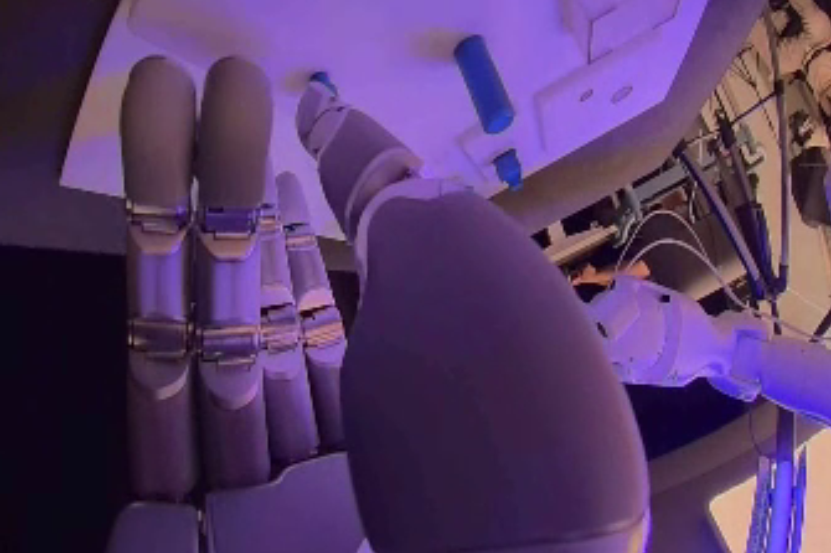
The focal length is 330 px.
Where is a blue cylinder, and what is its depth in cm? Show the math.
Location: (472, 58)
Edges: (465, 38), (502, 130)
Span in the image = √((502 - 465)² + (130 - 38)²) = 99 px
Real span ≈ 4.2 cm
Depth = focal length × real span / span in the image = 330 × 4.2 / 99 = 14.0 cm
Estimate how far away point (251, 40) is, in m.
0.117
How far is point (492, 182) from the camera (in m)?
0.345
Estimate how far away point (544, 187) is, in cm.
45.8
